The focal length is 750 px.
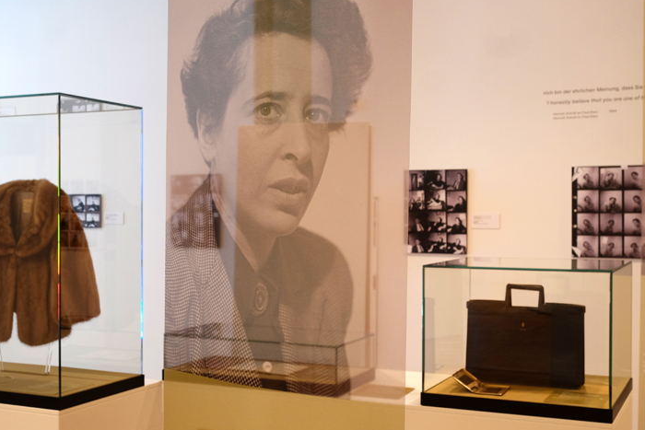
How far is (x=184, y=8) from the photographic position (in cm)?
174

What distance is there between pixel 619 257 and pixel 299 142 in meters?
3.74

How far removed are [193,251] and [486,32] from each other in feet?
12.5

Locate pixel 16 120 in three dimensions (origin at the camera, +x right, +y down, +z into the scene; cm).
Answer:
(-92, -29, 221)

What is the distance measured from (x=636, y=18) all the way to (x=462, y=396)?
10.3 feet

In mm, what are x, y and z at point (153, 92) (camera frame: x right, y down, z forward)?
(-1383, -1002, 6064)

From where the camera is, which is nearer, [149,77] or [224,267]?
[224,267]

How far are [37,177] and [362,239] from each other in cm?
118

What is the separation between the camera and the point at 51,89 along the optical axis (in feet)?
21.0

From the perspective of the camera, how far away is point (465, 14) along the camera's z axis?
16.7ft

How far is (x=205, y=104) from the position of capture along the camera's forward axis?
1.69 metres

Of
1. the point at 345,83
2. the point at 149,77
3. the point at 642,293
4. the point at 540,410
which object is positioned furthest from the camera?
the point at 149,77

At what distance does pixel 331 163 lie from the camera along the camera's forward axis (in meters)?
1.49

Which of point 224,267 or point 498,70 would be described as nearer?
point 224,267

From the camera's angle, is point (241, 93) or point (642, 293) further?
point (642, 293)

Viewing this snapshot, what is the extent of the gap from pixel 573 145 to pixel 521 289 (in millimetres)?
2612

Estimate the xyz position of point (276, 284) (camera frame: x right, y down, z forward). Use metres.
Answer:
(-0.10, 0.15, 1.59)

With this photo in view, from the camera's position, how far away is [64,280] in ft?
7.22

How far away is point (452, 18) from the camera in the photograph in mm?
5142

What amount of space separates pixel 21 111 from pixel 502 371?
178 cm

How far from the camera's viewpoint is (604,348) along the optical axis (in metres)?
2.46

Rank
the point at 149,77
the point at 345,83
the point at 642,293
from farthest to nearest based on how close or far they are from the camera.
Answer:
1. the point at 149,77
2. the point at 642,293
3. the point at 345,83

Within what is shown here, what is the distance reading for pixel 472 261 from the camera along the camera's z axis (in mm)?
2682
